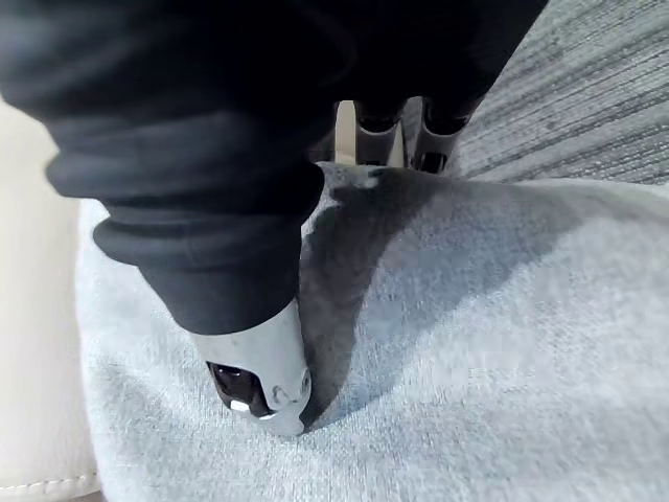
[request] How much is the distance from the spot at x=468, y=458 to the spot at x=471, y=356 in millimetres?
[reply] approx. 26 millimetres
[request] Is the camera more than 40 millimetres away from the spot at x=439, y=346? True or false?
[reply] true
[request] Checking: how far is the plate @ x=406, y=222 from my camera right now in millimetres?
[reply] I can't spot any plate.
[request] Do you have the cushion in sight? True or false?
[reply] true
